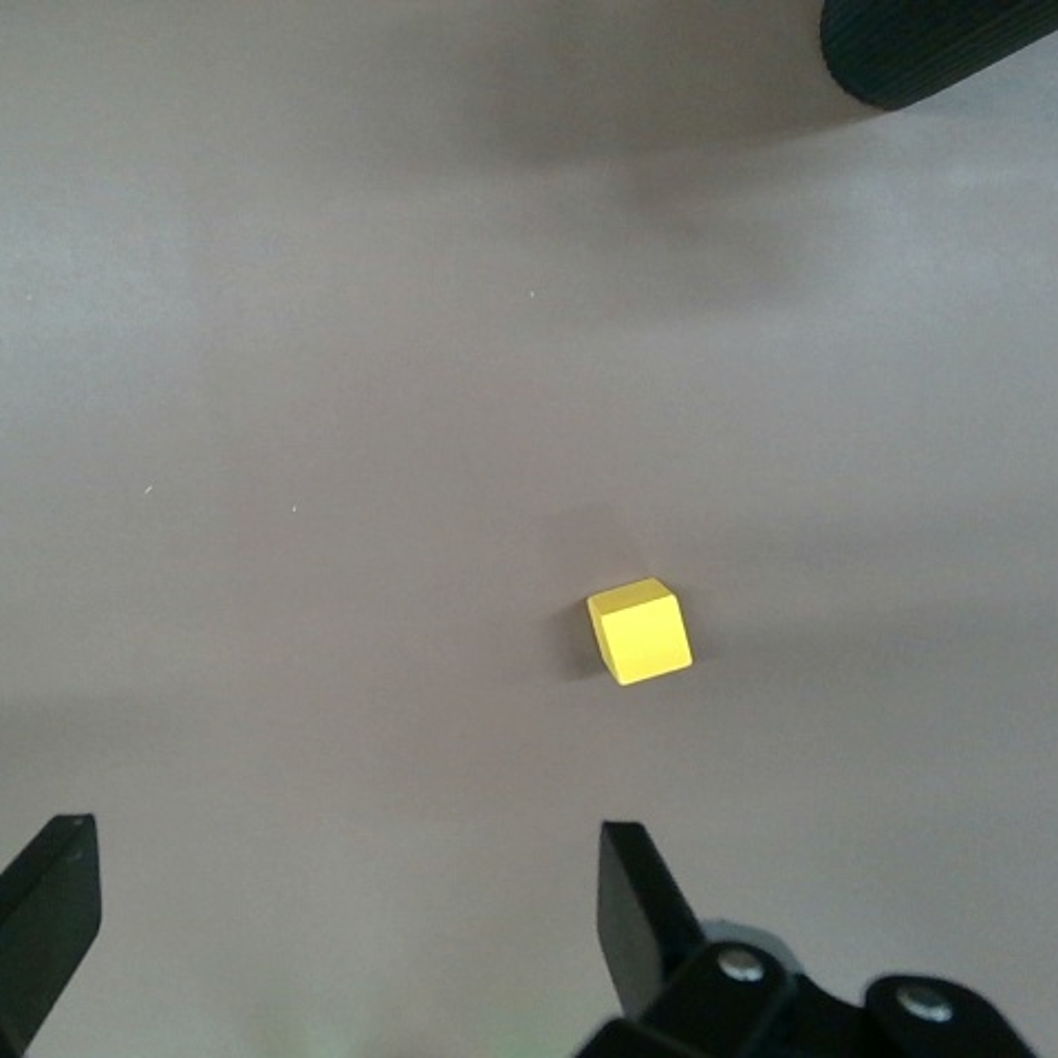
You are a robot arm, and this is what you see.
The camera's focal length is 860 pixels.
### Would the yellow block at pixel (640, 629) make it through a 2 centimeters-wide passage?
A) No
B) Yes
A) No

